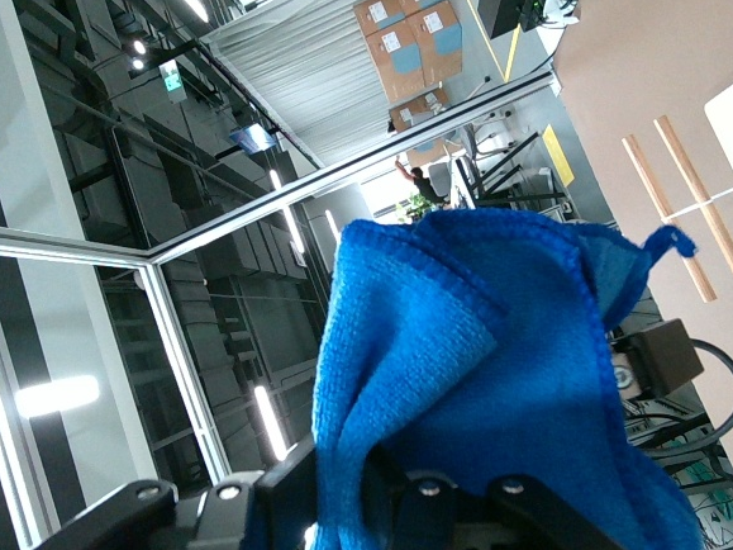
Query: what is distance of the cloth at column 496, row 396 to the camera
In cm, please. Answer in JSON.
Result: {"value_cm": 12.9}
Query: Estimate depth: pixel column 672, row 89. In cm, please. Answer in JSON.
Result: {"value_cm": 72.5}
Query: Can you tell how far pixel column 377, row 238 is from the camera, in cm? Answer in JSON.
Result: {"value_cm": 12.2}
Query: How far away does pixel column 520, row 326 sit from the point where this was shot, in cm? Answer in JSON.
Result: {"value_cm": 13.0}
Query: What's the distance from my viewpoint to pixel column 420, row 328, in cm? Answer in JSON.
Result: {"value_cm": 12.0}
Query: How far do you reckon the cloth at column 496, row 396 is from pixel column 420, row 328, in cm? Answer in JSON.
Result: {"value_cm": 2.9}
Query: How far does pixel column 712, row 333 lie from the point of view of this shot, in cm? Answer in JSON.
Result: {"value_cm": 88.7}
